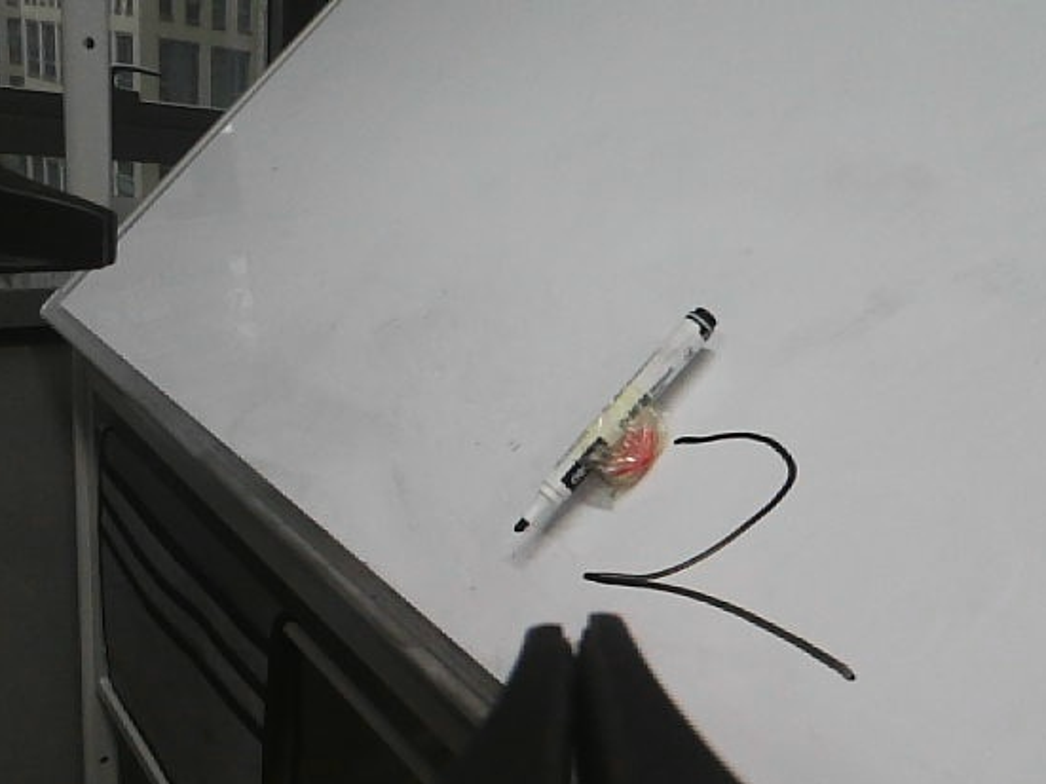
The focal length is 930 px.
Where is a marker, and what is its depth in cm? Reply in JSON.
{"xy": [691, 333], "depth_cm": 44.5}
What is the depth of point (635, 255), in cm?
52.4
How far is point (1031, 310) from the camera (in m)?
0.388
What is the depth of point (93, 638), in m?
1.045
